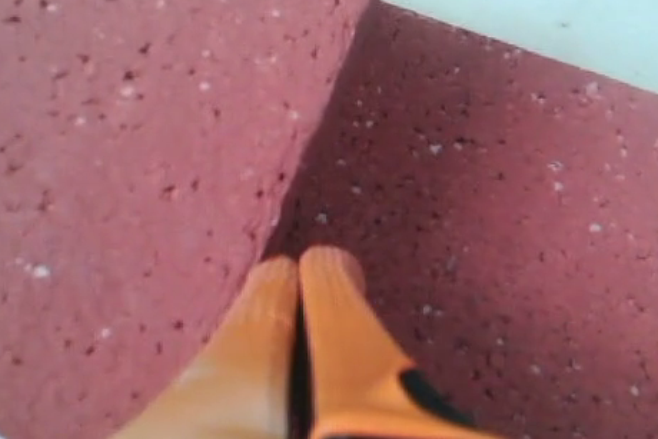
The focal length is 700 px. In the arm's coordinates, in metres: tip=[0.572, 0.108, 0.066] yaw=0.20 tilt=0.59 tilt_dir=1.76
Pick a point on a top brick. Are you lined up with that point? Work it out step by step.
Top brick: at (65, 62)
Spot straight below the gripper: (302, 304)
Gap right in the picture ≈ -0.043 m
Gap up in the picture ≈ 0.040 m
Picture right, in the arm's axes = (cos(yaw), sin(yaw)) = (cos(0.20), sin(0.20)) = (0.980, 0.199)
Picture up, in the arm's axes = (-sin(yaw), cos(yaw)) = (-0.199, 0.980)
Move = gap right × picture right + gap up × picture up = -0.043 × (0.980, 0.199) + 0.040 × (-0.199, 0.980) = (-0.050, 0.031) m
Goal = tip + move = (0.572, 0.108) + (-0.050, 0.031) = (0.522, 0.139) m
Length of the move = √((-0.050)² + 0.031²) = 0.059 m
Lined up (within 0.02 m)? 0.059 ≥ 0.02, so no
